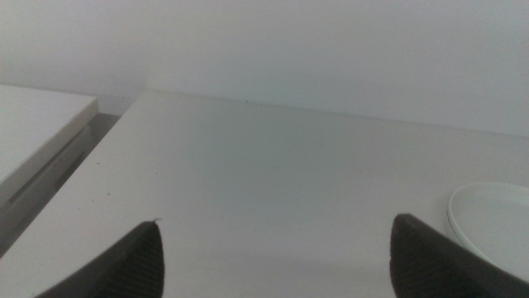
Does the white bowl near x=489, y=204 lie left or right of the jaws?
right
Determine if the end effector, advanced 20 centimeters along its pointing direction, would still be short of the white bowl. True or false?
true
